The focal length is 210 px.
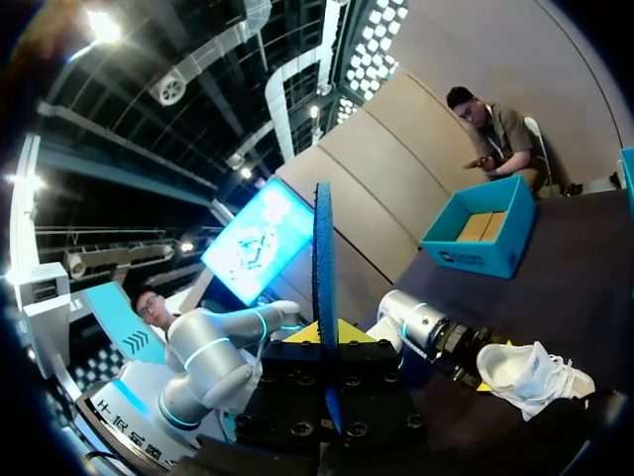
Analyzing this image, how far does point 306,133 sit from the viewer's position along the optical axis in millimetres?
6312

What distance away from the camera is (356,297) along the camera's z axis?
2.141 metres

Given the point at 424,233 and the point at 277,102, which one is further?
the point at 277,102

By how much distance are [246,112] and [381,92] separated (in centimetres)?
409.8

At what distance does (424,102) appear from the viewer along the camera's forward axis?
6.616ft

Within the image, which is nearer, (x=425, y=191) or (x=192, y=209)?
(x=425, y=191)

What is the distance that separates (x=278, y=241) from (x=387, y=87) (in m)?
2.312

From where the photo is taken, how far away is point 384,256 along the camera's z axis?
2.171m

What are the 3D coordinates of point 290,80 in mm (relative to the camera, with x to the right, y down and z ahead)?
(-1095, -4399, 4296)

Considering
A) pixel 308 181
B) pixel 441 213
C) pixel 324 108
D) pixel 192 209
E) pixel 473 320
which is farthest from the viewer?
pixel 324 108

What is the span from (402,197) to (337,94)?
531.0 cm

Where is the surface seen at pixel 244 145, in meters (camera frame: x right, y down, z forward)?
(-2.607, -2.949, 5.365)

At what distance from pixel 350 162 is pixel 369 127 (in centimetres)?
55.2

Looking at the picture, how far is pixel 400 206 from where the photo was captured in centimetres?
232.4

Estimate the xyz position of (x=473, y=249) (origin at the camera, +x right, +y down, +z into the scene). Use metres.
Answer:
(0.396, 0.015, 0.488)

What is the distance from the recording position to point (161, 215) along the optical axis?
4455 millimetres

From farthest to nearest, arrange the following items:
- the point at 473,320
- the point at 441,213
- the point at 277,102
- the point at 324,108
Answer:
the point at 324,108 → the point at 277,102 → the point at 441,213 → the point at 473,320

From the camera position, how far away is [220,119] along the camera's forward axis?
4074 mm

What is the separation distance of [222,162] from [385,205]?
545.3cm

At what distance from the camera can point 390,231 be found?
2.265m

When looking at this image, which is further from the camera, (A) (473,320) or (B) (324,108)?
(B) (324,108)

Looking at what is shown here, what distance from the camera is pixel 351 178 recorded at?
222.4 cm

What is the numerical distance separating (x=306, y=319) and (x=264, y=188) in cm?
147.0
